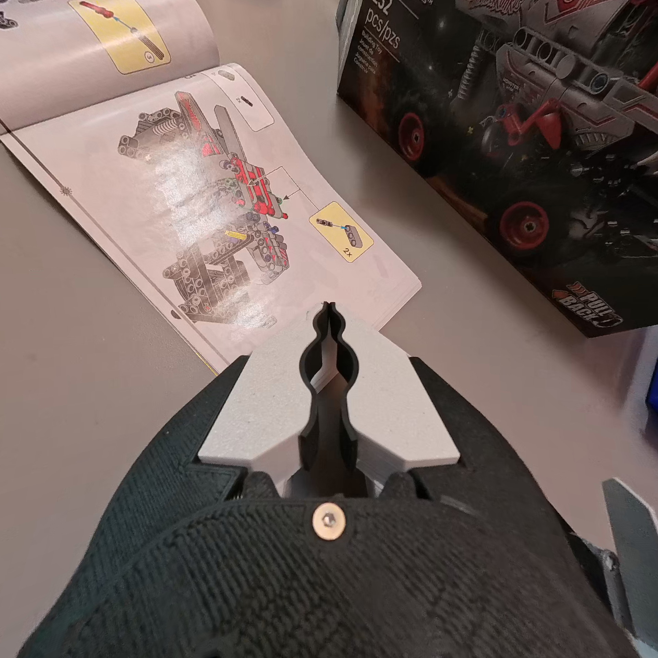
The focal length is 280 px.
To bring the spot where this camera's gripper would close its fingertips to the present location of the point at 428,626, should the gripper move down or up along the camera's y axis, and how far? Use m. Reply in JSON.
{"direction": "down", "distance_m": 0.056}

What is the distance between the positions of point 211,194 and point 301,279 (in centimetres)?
6.8

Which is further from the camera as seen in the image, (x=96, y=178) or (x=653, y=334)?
(x=653, y=334)

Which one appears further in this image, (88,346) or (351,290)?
(351,290)

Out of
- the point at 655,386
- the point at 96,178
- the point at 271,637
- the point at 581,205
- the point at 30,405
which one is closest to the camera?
the point at 271,637

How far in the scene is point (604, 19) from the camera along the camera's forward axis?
11.1cm

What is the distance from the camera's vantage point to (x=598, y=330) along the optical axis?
19.8cm

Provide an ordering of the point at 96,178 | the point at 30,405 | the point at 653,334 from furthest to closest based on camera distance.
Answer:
1. the point at 653,334
2. the point at 96,178
3. the point at 30,405

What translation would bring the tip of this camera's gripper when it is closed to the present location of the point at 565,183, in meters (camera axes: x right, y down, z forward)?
(0.132, -0.066, 0.001)

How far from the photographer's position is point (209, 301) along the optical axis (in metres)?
0.140

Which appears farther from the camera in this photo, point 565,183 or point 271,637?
point 565,183

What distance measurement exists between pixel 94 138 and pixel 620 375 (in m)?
0.364

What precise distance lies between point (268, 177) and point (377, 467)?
166mm

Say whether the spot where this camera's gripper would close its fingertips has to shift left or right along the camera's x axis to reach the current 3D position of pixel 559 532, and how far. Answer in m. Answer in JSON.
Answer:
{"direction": "right", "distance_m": 0.043}

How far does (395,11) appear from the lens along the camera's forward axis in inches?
5.93

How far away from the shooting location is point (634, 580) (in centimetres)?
8.3

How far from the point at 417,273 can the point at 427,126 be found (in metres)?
0.096

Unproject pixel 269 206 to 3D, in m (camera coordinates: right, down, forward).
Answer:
(-0.035, -0.072, 0.163)

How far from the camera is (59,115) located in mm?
139

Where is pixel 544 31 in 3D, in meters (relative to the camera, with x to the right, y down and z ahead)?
(0.096, -0.132, 0.123)

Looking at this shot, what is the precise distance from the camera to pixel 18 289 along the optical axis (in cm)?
11.9

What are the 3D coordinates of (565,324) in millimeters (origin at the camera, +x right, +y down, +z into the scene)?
(176, -3, 205)

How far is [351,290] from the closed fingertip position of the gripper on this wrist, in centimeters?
1.9

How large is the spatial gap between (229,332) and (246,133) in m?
0.120

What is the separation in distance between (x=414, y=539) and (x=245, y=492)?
0.034 metres

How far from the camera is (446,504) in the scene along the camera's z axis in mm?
56

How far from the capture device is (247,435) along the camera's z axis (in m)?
0.069
